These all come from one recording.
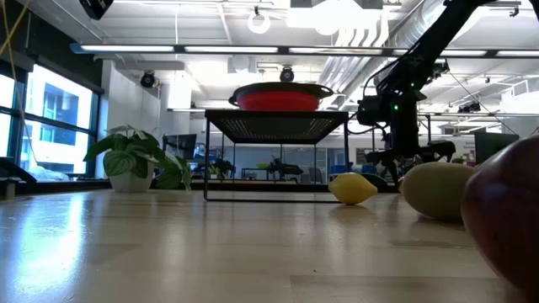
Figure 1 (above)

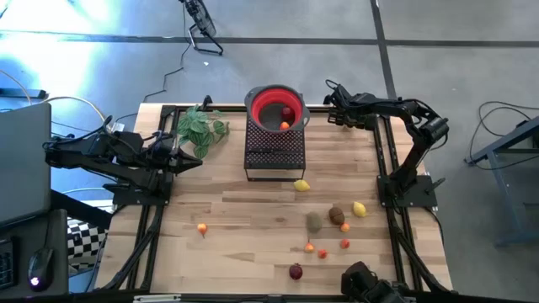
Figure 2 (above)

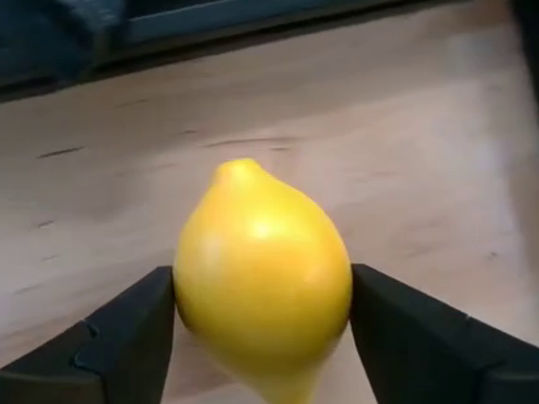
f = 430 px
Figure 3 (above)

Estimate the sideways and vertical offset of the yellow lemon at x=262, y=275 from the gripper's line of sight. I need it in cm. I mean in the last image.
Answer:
left by 0.3 cm, then up by 1.3 cm
